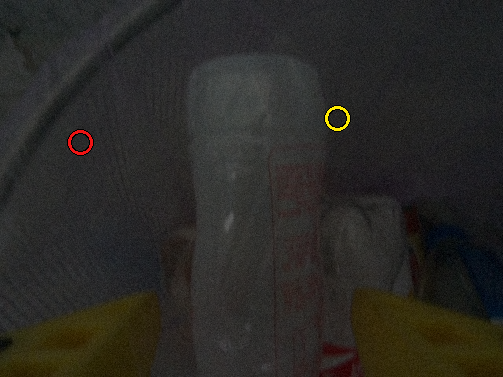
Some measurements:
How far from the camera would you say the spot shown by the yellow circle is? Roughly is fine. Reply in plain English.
The depth of the spot shown by the yellow circle is 0.17 m.
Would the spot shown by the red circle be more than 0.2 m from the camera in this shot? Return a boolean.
False
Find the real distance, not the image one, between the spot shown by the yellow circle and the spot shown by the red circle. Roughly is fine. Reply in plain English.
A straight line from the spot shown by the yellow circle to the spot shown by the red circle would be 0.13 m long.
